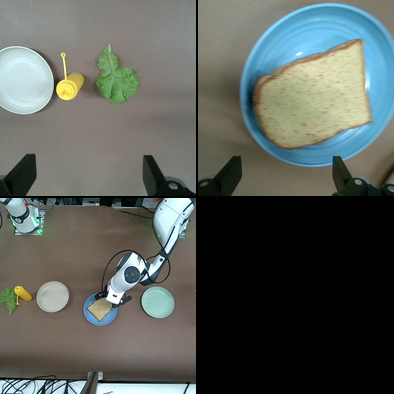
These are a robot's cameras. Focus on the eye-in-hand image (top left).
Input: Which direction and how far sideways to align the fingertips with the lettuce at x=115, y=79?
[A] right 0.051 metres
[B] left 0.051 metres
Output: A
Input: How far forward must the end effector still travel before its fingertips draw even with the lettuce at x=115, y=79?
[A] 0.373 metres
[B] 1.795 metres
[C] 0.818 metres
Output: A
